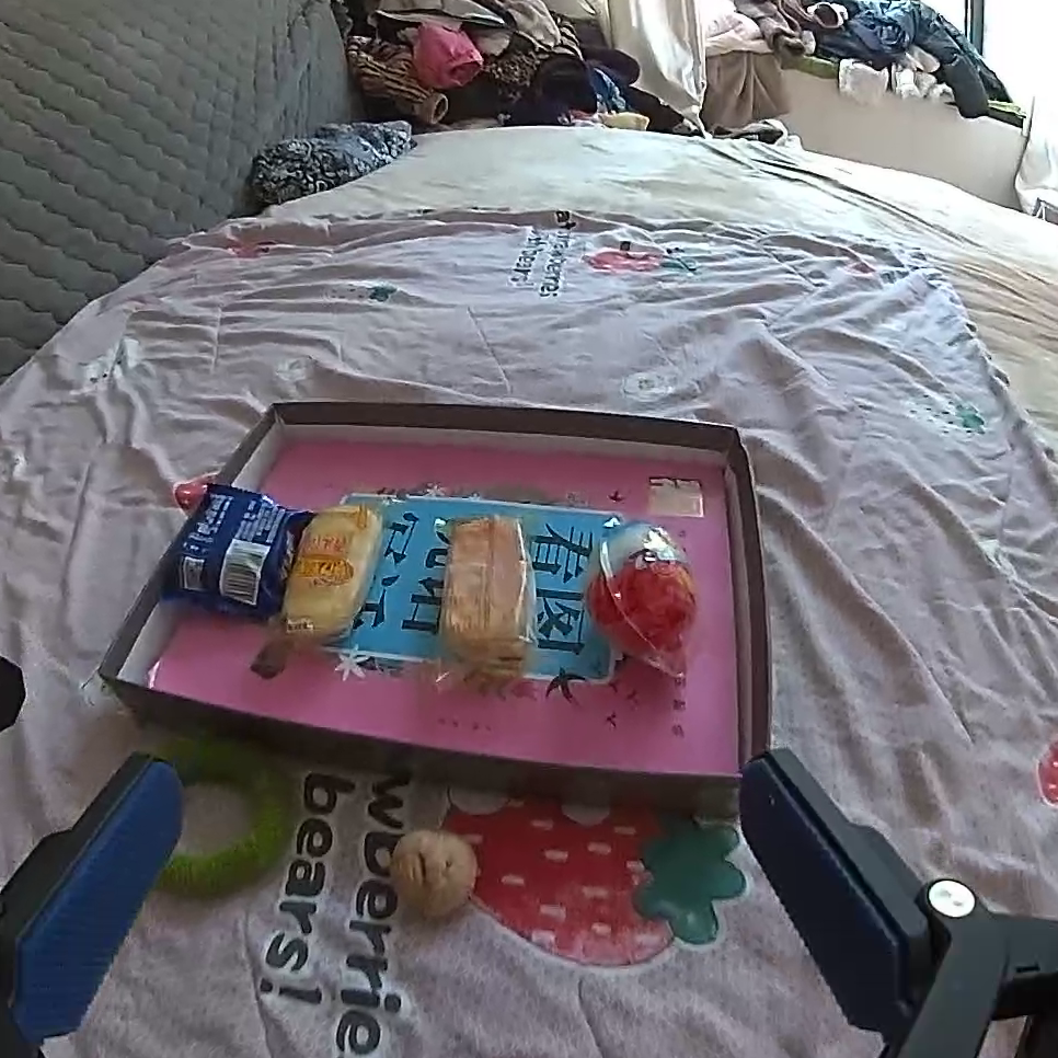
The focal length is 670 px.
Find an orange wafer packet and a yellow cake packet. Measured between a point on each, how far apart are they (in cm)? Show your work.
Orange wafer packet: pixel (485, 594), depth ≈ 30.4 cm
Yellow cake packet: pixel (332, 577), depth ≈ 32.4 cm
Gap in the image plane ≈ 7.4 cm
Depth gap = 32.4 - 30.4 = 2.0 cm
Distance = √(gap in the image plane² + depth gap²) = √(7.4² + 2.0²) = 7.7 cm
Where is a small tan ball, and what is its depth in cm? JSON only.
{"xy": [434, 875], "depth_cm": 22.5}
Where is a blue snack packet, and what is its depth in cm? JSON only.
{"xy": [237, 550], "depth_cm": 34.0}
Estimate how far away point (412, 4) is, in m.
1.350
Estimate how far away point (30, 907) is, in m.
0.064
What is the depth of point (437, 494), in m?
0.397
